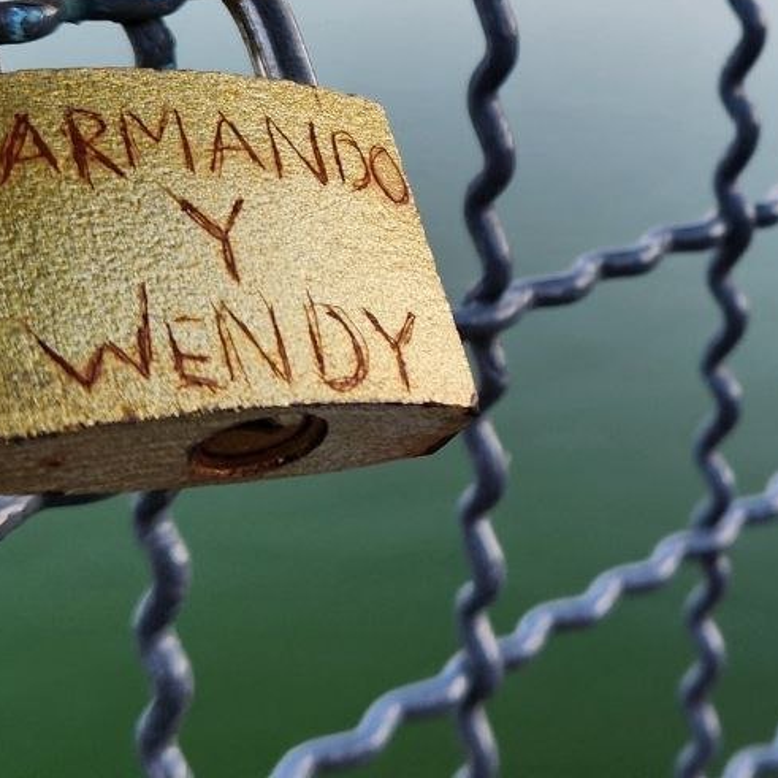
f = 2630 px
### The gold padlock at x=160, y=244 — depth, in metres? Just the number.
0.234

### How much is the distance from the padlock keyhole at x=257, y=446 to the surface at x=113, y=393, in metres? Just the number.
0.023

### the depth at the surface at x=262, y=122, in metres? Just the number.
0.245

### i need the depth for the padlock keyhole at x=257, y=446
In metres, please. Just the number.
0.244

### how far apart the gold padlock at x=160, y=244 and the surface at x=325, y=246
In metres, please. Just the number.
0.017

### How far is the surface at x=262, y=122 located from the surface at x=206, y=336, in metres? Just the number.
0.024

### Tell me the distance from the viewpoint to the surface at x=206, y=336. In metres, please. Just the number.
0.231

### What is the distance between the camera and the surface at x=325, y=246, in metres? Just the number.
0.245

